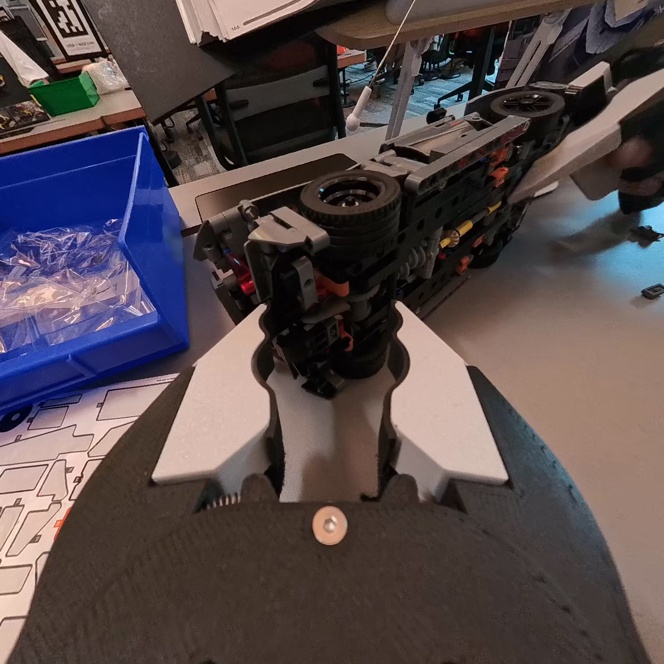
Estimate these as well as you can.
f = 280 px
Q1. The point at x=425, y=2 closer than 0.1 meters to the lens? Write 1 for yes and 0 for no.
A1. 0

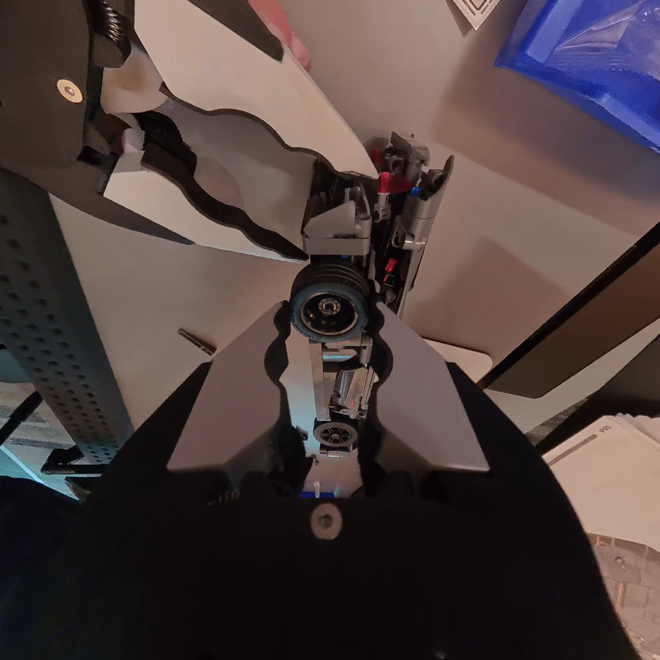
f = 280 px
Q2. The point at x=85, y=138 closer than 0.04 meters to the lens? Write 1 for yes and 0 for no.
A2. 0

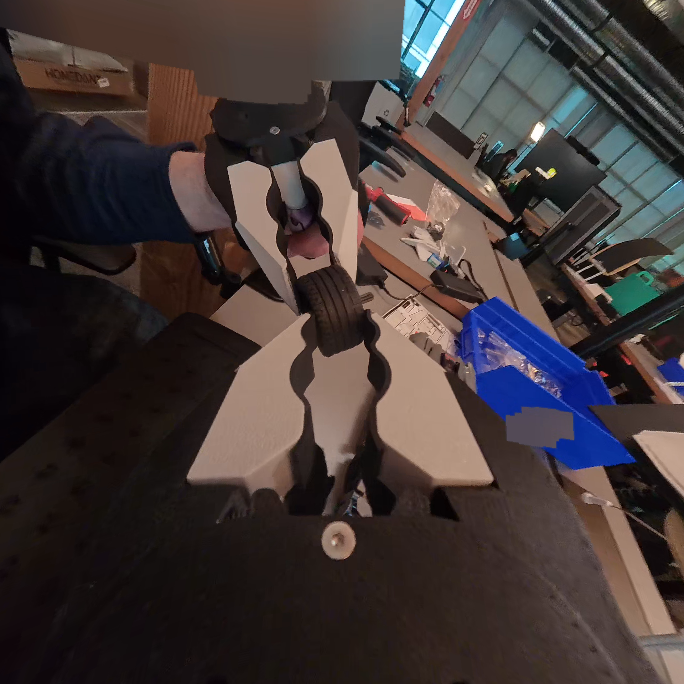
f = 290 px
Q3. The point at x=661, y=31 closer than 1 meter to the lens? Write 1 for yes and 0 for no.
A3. 0

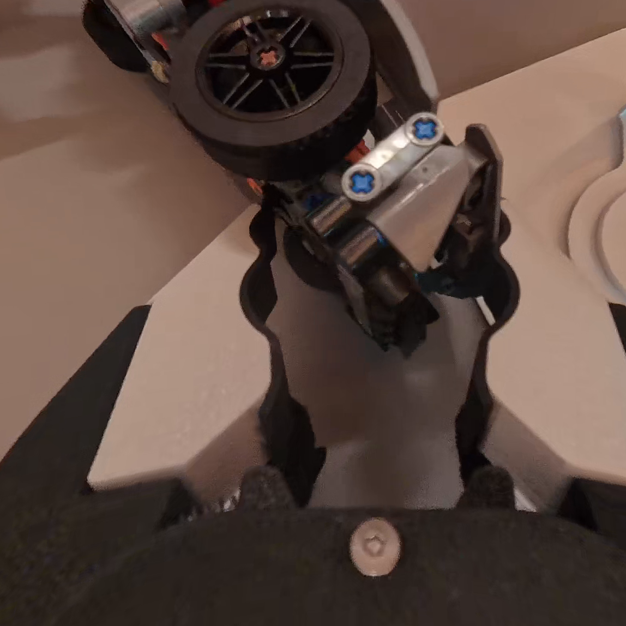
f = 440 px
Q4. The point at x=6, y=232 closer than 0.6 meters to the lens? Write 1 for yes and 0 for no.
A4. 1

